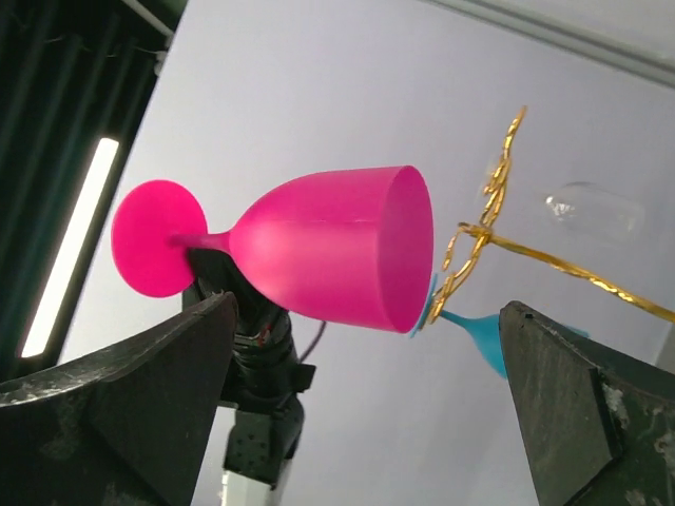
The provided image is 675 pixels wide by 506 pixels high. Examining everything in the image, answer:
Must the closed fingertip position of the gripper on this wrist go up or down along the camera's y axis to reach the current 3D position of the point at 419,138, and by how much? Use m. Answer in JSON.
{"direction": "up", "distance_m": 0.209}

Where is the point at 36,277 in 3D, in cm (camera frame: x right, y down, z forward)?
(-137.9, 11.5, 220.0)

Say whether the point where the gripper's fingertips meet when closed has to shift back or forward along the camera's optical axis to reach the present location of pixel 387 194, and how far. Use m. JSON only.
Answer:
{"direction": "forward", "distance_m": 0.044}

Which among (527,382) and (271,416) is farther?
(271,416)

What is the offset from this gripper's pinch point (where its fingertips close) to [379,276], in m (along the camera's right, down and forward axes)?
(0.008, -0.007, 0.039)

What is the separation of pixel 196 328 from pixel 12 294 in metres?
2.44

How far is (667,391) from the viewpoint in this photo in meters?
0.07

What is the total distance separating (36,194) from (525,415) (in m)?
2.43

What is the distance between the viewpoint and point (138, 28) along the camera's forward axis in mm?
2229

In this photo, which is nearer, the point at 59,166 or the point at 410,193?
the point at 410,193

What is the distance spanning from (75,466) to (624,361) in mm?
100

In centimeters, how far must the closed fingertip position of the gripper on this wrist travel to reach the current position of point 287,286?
7.6

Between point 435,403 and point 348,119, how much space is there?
504 mm

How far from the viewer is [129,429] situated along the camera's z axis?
0.09 m

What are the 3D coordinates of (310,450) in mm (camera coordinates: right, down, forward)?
(-46, 347, 801)

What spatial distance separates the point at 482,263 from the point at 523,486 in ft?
1.25

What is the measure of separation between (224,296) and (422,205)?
0.12 meters

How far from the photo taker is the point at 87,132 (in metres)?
2.26

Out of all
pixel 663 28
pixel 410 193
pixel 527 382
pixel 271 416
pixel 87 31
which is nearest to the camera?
pixel 527 382

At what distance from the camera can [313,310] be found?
21.9 centimetres

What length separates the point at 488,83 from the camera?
0.73 m

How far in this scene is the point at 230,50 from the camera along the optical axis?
0.82m

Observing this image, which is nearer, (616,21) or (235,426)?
(235,426)

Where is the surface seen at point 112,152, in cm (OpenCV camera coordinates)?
(-113.9, -51.2, 240.9)

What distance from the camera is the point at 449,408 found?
754mm

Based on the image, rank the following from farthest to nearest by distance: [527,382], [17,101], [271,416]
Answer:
[17,101] > [271,416] > [527,382]

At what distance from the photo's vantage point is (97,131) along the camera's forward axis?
2297 millimetres
